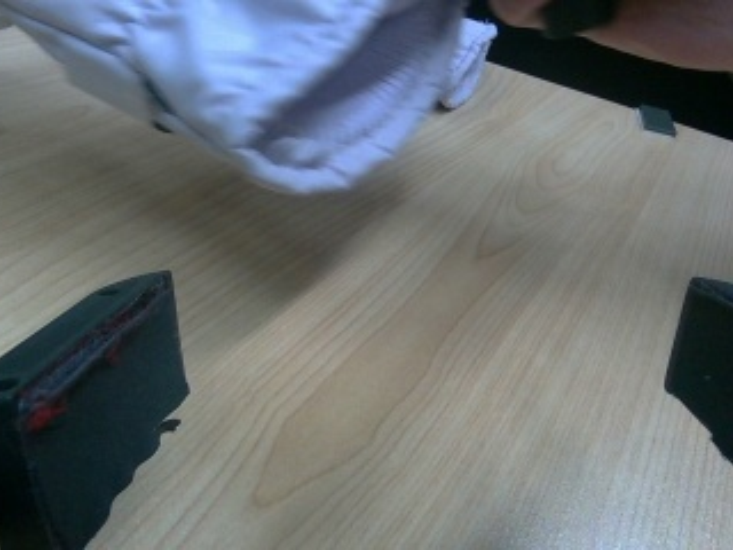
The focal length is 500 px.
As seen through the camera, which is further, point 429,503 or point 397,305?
point 397,305

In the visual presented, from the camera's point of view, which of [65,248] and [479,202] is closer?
[65,248]

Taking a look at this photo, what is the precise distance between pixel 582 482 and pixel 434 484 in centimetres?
4.2

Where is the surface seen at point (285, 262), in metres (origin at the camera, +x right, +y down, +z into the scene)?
(-0.031, -0.005, 0.192)

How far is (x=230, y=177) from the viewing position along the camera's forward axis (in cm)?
23.4

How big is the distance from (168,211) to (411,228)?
0.337 ft

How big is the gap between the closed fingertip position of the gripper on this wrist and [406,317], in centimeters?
6.4

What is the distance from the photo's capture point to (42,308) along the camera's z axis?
0.162 metres

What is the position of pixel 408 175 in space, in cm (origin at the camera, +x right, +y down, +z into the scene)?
(2.2, -5.1, 25.4)

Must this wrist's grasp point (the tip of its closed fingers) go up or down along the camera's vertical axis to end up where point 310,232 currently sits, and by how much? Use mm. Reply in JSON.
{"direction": "up", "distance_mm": 25}

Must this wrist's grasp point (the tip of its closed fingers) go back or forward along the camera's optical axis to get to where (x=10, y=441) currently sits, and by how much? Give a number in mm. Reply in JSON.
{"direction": "back", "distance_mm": 58}

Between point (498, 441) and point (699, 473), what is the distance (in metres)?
0.059

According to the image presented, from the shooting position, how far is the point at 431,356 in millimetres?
164

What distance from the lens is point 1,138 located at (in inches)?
9.38

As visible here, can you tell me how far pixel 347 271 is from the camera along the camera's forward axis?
19.2 centimetres

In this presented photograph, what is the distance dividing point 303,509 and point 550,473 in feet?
0.223

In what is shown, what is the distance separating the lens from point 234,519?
4.66 inches

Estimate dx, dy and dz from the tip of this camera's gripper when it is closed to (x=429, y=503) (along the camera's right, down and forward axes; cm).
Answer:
(0.4, 5.1, 1.3)

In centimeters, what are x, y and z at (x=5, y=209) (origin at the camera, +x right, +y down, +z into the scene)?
(-14.2, -2.6, 19.8)

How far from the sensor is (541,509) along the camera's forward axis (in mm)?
127

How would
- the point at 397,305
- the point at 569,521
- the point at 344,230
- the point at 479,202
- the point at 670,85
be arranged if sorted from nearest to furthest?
1. the point at 569,521
2. the point at 397,305
3. the point at 344,230
4. the point at 479,202
5. the point at 670,85

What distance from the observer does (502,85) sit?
1.193ft

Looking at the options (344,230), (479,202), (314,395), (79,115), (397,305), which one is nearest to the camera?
(314,395)

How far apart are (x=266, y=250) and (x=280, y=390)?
6.7 centimetres

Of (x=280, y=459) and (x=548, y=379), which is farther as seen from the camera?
(x=548, y=379)

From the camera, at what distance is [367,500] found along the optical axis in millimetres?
125

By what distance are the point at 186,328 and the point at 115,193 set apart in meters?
0.089
